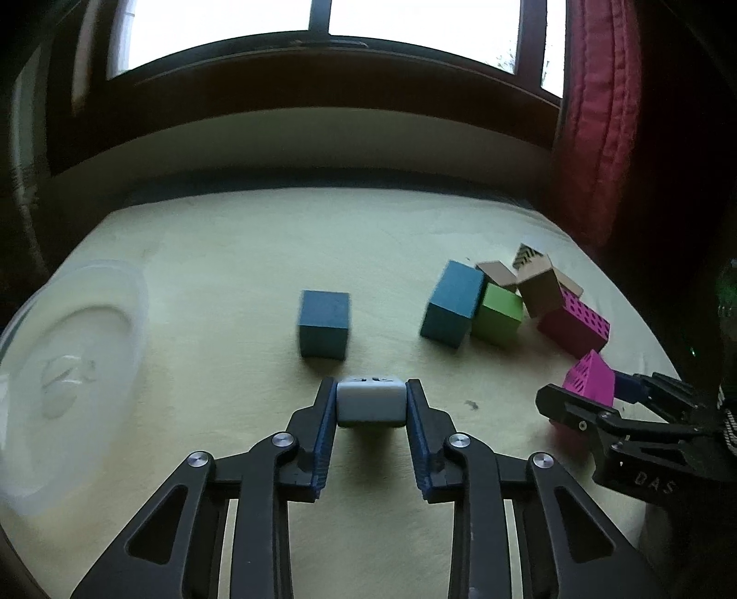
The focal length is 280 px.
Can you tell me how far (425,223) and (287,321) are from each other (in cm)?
21.1

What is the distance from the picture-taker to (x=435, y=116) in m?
0.414

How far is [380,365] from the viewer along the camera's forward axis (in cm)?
17.7

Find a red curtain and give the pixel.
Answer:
(599, 115)

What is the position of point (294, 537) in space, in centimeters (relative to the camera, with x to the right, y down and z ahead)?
(-3.4, 10.2, 9.5)

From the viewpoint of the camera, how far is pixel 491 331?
18.8 centimetres

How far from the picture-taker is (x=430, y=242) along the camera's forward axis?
293 millimetres

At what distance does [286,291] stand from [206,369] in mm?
88

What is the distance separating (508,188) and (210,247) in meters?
0.565

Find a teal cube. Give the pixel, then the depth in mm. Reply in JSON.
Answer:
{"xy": [324, 330], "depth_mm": 153}

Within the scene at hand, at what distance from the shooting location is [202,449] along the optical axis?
0.393ft

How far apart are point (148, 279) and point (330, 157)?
367mm

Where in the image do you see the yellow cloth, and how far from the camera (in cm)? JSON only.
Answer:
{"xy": [258, 258], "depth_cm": 24.5}

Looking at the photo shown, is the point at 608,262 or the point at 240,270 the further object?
the point at 608,262

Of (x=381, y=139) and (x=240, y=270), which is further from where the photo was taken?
(x=381, y=139)

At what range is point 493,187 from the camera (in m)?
0.498

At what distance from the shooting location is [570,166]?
0.380 m

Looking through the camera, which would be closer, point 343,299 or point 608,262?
point 343,299

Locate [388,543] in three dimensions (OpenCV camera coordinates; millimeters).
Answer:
(9, 104, 97)

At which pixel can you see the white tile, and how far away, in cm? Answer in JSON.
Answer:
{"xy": [371, 404], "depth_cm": 10.9}

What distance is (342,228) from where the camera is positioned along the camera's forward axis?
11.58 inches
